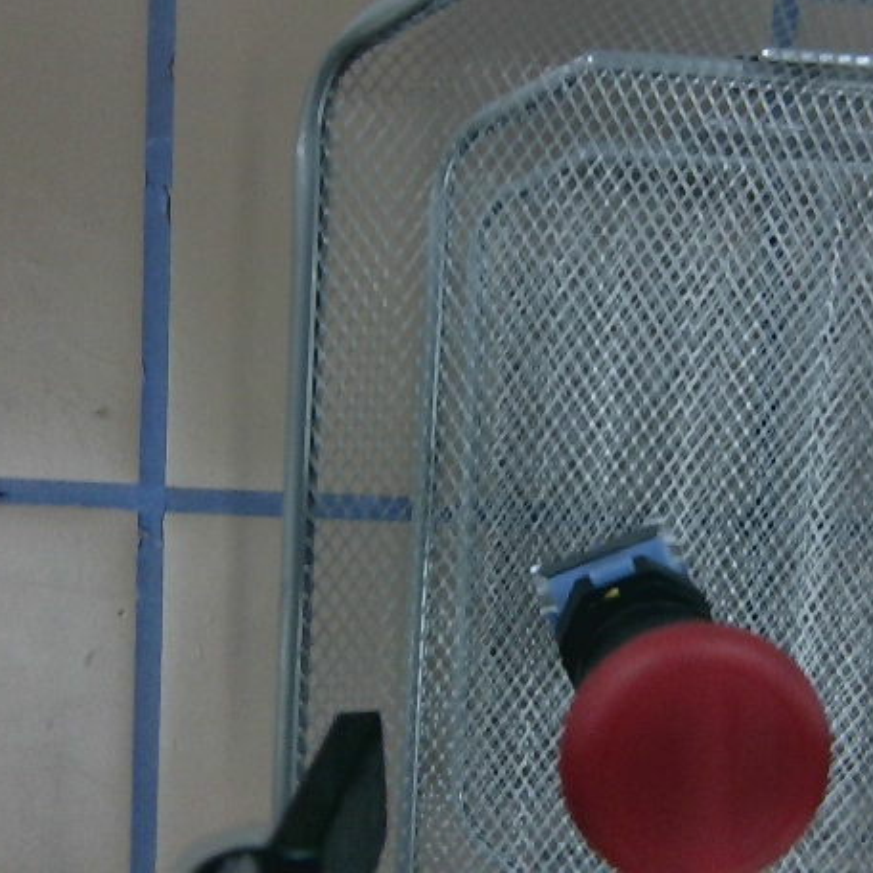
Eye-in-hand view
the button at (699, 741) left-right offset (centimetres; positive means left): -0.7
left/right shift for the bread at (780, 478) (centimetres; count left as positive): no bread in view
